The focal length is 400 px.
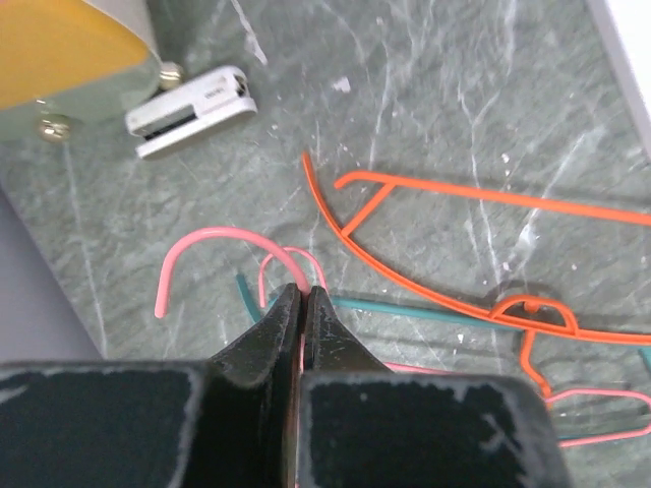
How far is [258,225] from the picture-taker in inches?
13.36

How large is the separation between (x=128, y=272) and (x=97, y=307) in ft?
0.171

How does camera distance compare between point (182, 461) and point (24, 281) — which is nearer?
point (182, 461)

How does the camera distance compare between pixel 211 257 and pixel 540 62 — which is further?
pixel 211 257

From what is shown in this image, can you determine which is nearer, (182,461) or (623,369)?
(182,461)

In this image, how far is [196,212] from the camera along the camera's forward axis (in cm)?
34.9

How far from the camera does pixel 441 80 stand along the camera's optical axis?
0.297 meters

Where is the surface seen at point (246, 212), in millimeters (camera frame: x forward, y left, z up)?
(340, 66, 29)

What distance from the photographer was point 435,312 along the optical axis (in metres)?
0.322

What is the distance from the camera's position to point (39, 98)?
0.256 meters

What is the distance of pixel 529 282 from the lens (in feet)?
1.009

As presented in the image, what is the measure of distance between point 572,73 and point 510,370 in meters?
0.229

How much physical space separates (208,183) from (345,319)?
6.52 inches

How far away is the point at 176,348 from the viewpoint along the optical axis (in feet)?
1.223

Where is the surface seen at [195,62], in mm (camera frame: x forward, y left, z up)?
(328, 107, 153)

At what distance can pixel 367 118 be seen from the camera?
1.021ft

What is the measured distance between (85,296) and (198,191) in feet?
0.523
